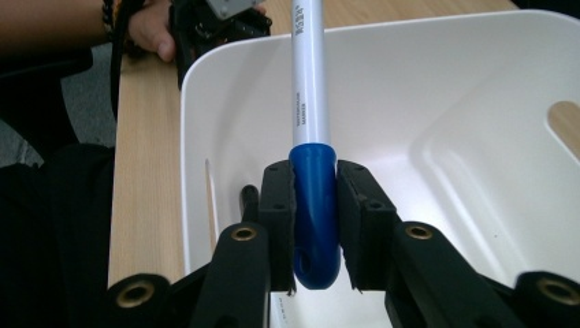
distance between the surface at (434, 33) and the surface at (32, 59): 437 mm
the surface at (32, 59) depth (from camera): 355 mm
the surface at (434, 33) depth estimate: 196 mm
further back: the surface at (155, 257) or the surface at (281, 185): The surface at (155, 257)
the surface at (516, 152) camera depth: 246 mm
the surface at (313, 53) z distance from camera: 130 mm
